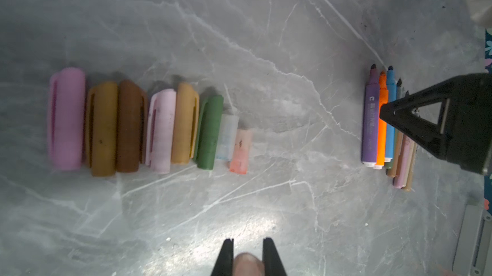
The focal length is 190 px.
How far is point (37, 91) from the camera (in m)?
0.12
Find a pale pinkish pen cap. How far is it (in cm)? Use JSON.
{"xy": [162, 111], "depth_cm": 13.6}
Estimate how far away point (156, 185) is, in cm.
14.7
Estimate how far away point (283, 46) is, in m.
0.19
